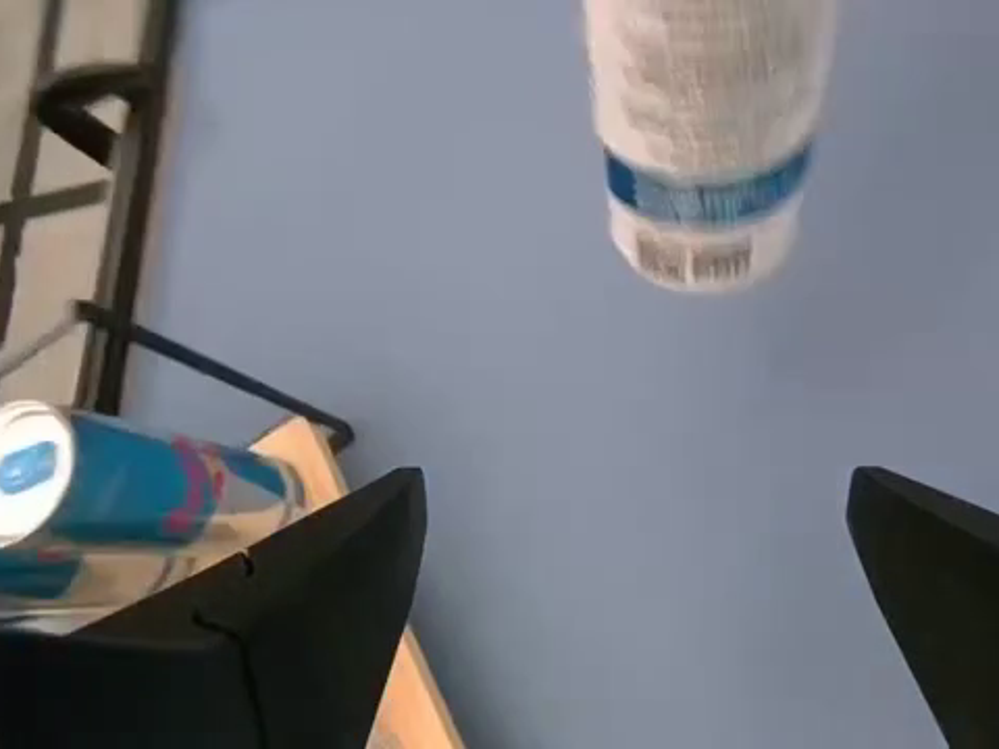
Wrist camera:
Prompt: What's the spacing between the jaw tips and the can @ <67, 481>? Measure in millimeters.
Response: 220

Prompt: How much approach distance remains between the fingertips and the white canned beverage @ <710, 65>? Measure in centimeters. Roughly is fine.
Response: 7

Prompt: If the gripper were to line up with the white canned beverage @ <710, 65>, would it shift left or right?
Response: right

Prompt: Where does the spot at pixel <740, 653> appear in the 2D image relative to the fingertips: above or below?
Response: below

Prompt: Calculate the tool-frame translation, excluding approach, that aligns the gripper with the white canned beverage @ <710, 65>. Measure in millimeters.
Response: right 20 / up 71

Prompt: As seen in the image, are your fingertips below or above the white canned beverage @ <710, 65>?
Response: below

